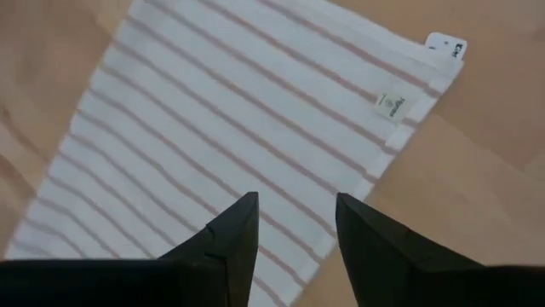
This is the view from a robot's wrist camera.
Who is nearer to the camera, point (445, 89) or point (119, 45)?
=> Point (445, 89)
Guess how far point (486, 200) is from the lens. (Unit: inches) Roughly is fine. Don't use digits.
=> Ten inches
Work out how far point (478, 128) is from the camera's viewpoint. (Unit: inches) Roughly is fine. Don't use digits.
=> Ten inches
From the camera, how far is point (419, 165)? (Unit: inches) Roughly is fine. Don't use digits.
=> Ten inches
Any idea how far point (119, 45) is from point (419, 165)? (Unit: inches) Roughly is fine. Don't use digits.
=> Fifteen inches
